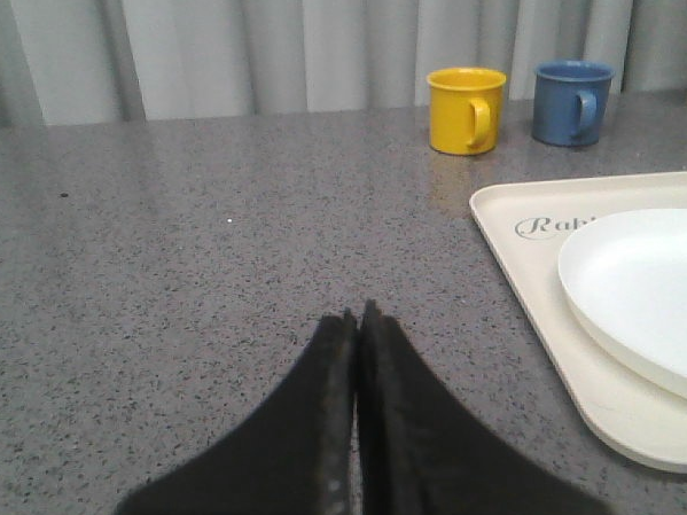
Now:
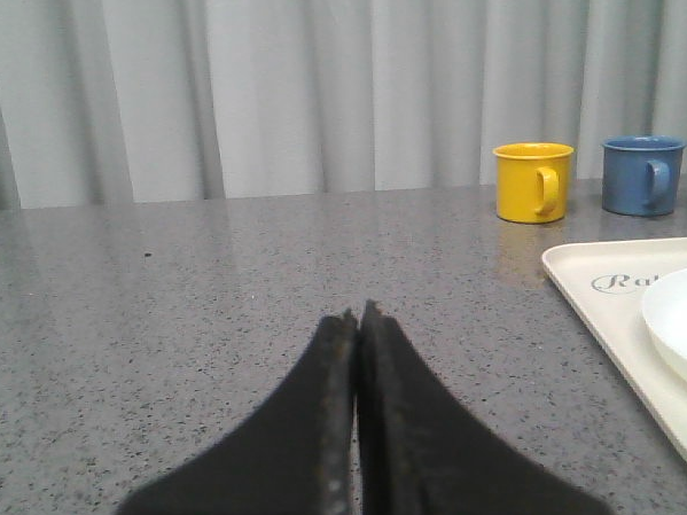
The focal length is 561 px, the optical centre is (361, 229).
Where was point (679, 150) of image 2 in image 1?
[607, 81]
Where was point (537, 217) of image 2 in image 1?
[468, 149]
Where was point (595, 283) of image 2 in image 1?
[519, 228]
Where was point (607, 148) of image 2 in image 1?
[539, 76]
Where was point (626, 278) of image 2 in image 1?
[548, 221]
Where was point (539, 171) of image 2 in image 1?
[471, 103]
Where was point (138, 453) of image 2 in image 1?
[68, 436]
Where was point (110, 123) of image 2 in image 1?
[7, 37]
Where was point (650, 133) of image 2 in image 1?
[582, 55]
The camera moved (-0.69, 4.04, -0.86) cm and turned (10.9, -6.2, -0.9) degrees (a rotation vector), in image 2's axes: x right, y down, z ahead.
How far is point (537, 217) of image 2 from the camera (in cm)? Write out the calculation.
Match in image 1: (468, 149)
Lens distortion: small
With the camera's turn undone = (468, 149) rotated by (-10.9, 6.2, 0.9) degrees = (532, 258)
Parallax in y = 258 - 217 = 41 px
Pixels from centre = 258 - 229 = 29 px
Depth = (focal length · move down - pixels from centre · move ahead) / parallax = (561 · 4.04 - 29 · (-0.86)) / 41 = (2266.44 - (-24.94)) / 41 = 2291.38 / 41 = 55.9 cm
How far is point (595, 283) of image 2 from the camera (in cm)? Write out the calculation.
Match in image 1: (519, 228)
Lens distortion: small
With the camera's turn undone = (519, 228) rotated by (-10.9, 6.2, 0.9) degrees = (590, 341)
Parallax in y = 341 - 283 = 58 px
Pixels from centre = 341 - 229 = 112 px
Depth = (focal length · move down - pixels from centre · move ahead) / parallax = (561 · 4.04 - 112 · (-0.86)) / 58 = (2266.44 - (-96.32)) / 58 = 2362.76 / 58 = 40.7 cm
